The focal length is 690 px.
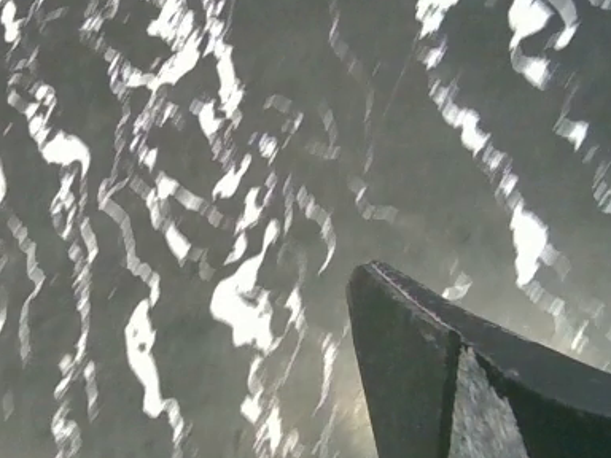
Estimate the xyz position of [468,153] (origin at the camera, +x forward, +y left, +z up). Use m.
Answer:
(0.324, -0.071, 0.034)

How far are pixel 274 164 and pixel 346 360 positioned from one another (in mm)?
100

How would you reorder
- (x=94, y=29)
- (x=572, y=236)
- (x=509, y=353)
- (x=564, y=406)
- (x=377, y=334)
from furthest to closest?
(x=94, y=29) > (x=572, y=236) > (x=377, y=334) > (x=509, y=353) > (x=564, y=406)

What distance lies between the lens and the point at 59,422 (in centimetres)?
32.4

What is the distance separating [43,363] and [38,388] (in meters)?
0.01

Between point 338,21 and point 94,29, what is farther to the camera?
point 94,29

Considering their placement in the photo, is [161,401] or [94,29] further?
[94,29]

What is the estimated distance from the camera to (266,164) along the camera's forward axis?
0.34 m

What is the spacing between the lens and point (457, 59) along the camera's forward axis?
339 millimetres

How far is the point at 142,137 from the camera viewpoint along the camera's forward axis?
36.3cm

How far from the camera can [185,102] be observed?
364mm

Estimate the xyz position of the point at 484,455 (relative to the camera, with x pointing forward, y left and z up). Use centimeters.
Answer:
(9.0, -2.1, -2.7)

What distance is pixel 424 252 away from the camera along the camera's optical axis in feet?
1.03

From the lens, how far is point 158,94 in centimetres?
36.9

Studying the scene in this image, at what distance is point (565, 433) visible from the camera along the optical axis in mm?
73

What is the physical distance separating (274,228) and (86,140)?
0.402 feet

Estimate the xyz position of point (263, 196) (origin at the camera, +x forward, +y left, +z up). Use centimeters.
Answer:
(33.8, 2.2, 1.6)

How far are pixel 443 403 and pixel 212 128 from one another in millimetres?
273

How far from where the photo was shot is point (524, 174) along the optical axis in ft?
1.04

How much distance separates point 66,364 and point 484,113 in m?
0.23

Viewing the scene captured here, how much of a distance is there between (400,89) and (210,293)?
13.3cm

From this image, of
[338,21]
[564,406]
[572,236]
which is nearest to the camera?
[564,406]

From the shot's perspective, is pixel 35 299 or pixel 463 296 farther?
pixel 35 299
